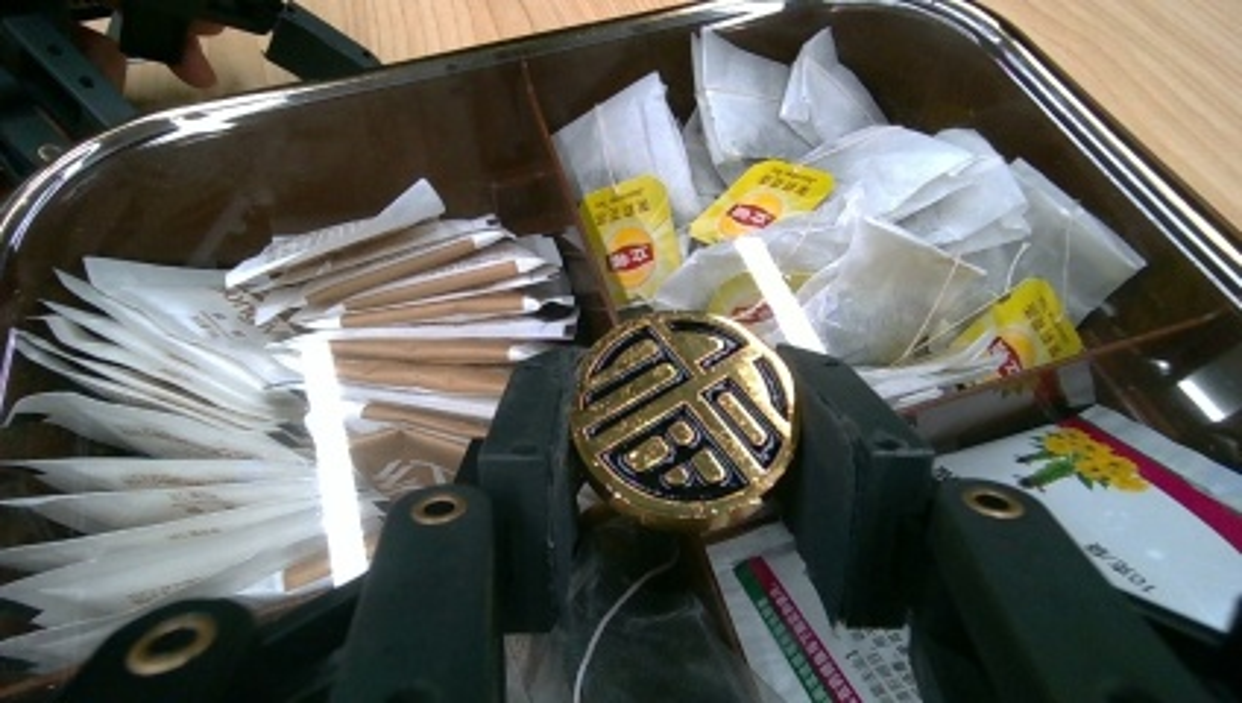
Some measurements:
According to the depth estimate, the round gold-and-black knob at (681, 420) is 8 cm from the camera.
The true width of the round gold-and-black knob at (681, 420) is 3 cm.
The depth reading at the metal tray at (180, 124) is 15 cm.
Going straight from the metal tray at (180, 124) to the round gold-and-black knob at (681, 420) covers 15 cm.
